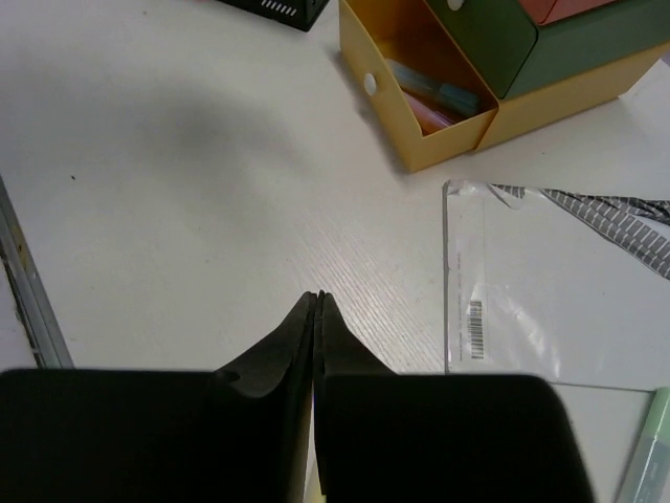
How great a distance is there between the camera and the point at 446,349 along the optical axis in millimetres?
348

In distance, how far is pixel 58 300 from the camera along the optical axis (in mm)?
356

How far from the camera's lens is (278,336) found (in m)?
0.10

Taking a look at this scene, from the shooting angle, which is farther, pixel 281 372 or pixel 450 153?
pixel 450 153

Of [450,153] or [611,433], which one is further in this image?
[450,153]

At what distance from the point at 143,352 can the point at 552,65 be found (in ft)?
1.35

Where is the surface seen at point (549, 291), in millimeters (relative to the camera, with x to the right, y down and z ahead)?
(192, 31, 365)

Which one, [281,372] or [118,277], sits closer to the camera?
[281,372]

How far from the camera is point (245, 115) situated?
434mm

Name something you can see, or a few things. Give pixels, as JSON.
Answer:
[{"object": "clear plastic sleeve", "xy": [503, 304]}]

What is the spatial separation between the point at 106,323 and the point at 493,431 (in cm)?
38.4

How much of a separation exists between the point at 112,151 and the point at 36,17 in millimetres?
227

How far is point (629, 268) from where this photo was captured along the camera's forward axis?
374 millimetres

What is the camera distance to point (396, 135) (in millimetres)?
409

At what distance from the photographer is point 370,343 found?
1.146 feet

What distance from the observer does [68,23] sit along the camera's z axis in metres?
0.48

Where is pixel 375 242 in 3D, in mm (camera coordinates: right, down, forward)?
(37, -14, 384)

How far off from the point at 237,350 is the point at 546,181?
1.122 ft
